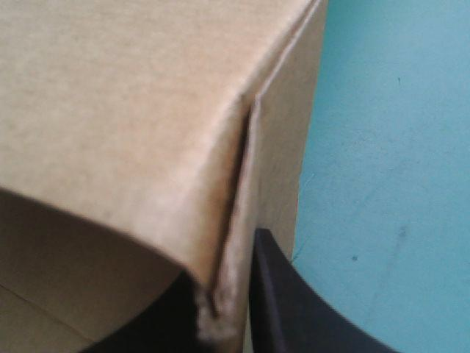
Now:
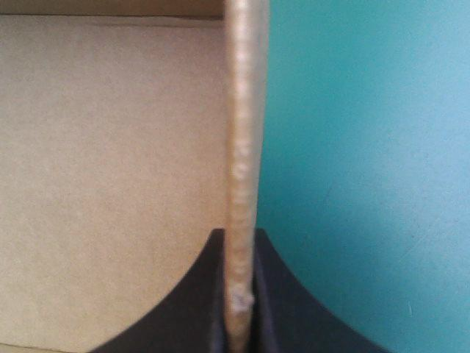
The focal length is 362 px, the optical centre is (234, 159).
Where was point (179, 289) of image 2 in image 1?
on the gripper
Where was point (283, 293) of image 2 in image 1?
on the gripper
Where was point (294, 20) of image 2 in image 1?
out of view
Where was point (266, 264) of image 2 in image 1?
on the gripper
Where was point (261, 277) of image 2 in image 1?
on the gripper
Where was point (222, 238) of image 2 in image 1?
on the gripper
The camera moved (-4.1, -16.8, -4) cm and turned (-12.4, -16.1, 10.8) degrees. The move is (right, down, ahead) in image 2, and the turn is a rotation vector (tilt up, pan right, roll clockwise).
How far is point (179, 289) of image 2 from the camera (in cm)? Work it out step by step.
In image 1: it moves with the camera, so can't triangulate
Estimated depth ≈ 8.2 cm
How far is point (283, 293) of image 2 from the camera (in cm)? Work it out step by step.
In image 1: it moves with the camera, so can't triangulate
Estimated depth ≈ 8.1 cm
